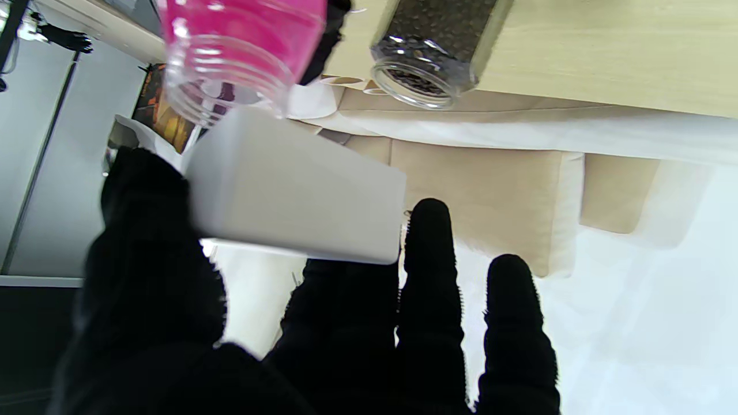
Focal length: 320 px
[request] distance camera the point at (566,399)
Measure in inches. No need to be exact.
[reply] 16 in
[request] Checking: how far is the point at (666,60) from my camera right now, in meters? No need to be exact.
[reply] 0.34 m
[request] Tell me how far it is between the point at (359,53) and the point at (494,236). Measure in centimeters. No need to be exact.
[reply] 46 cm
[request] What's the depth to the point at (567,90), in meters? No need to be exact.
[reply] 0.47 m
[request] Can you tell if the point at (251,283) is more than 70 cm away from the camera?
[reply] yep
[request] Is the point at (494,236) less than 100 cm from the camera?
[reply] yep
